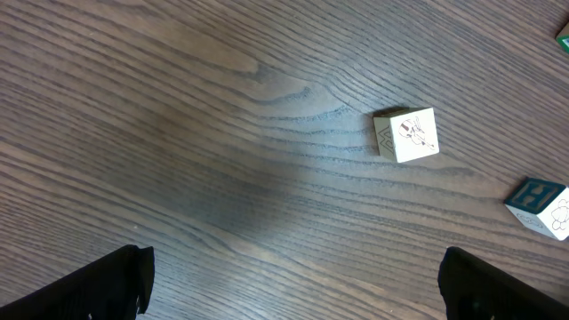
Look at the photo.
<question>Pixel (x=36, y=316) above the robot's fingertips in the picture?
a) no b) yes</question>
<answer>a</answer>
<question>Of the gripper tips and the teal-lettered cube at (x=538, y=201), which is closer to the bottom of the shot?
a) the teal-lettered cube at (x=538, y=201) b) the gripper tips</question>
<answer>b</answer>
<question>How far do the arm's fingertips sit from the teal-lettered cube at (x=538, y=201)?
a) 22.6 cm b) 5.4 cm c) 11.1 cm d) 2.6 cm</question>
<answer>a</answer>
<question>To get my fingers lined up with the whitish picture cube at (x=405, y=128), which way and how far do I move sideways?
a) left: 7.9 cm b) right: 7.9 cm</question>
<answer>b</answer>
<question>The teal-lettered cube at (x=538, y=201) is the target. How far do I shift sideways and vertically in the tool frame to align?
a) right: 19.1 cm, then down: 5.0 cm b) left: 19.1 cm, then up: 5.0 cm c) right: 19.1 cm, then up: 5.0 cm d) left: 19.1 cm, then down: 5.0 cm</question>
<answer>a</answer>
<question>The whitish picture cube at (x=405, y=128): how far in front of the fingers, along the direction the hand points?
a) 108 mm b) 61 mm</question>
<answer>a</answer>
